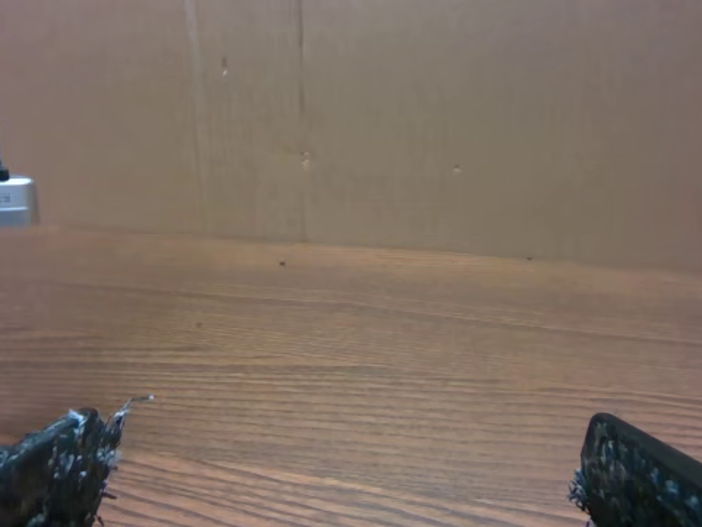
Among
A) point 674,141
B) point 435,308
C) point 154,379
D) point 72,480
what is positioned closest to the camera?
point 72,480

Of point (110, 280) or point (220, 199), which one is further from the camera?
point (220, 199)

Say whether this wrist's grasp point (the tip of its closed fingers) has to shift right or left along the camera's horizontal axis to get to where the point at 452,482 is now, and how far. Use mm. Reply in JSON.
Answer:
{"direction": "right", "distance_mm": 65}

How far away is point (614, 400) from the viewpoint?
372 millimetres

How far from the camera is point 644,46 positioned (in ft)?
1.658

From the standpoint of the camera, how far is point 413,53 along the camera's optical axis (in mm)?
546

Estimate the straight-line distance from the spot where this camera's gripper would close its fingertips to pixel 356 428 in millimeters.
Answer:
265

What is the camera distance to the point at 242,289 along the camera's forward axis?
537mm

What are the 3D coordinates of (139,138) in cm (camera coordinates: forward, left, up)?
(64.1, 28.6, 16.9)

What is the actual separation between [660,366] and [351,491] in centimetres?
29.8

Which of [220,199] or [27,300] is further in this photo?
[220,199]

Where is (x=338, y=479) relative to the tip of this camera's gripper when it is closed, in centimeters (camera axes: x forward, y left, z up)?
(21.1, 0.8, -10.5)

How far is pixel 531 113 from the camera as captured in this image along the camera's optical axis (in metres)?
0.549

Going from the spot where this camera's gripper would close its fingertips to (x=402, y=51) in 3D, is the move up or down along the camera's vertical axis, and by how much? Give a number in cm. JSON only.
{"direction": "up", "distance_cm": 28.0}

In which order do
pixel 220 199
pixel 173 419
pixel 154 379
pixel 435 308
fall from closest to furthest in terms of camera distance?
pixel 173 419 < pixel 154 379 < pixel 435 308 < pixel 220 199

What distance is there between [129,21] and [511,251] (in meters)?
0.561

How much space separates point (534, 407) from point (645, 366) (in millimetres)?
127

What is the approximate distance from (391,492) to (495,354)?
17.6cm

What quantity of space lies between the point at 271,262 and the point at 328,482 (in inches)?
13.39

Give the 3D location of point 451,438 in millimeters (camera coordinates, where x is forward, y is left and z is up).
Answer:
(337, -71, -124)

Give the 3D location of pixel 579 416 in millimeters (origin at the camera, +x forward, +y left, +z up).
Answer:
(357, -173, -116)

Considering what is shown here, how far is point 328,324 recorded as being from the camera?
47.3 centimetres

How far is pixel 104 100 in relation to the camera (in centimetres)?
62.9

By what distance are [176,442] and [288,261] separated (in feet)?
0.986

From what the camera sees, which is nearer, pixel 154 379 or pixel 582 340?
pixel 154 379

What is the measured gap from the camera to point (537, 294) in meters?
0.527

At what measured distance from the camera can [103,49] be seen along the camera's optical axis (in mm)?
603
